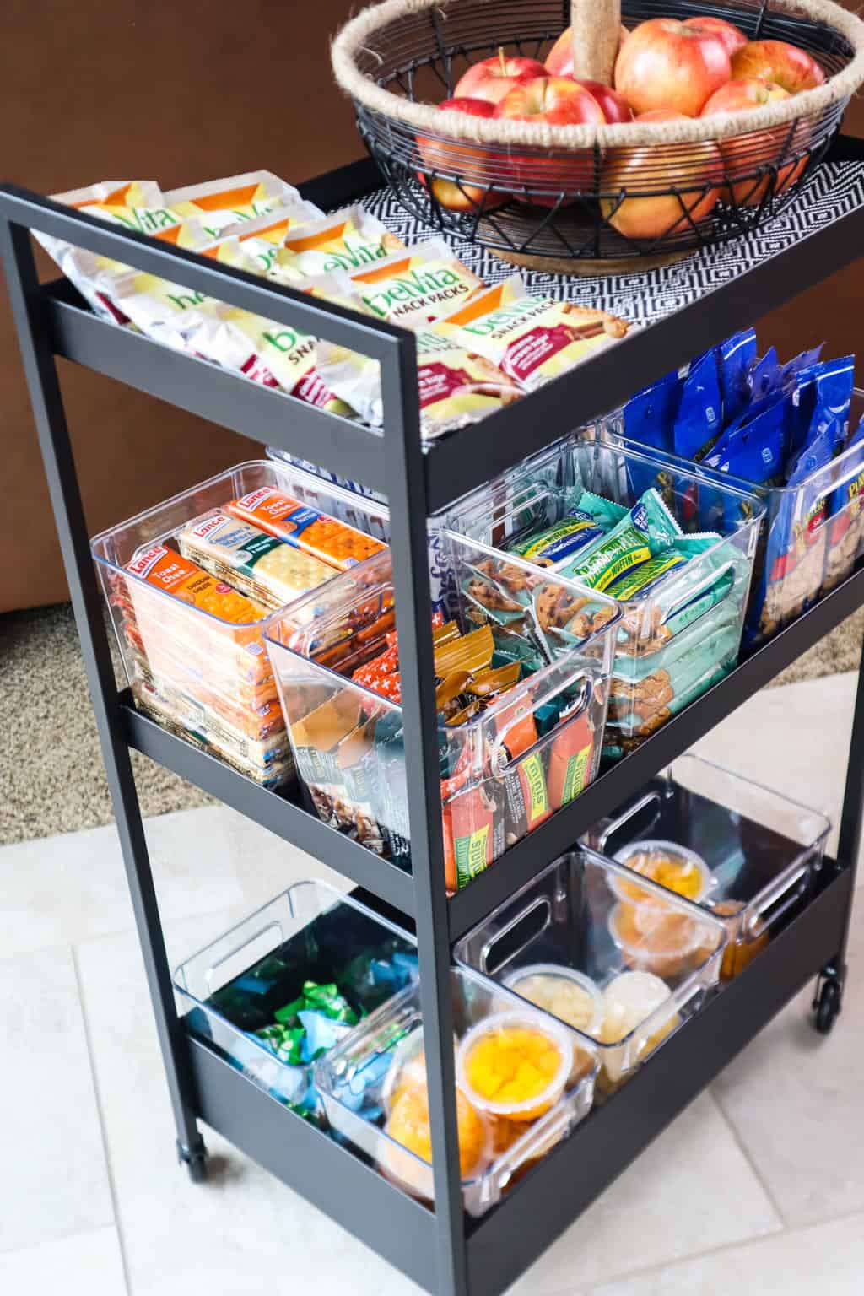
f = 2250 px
<question>How far is the cookie snack bag near (x=530, y=332) from me, looking through this camera?</question>
<answer>4.1 ft.</answer>
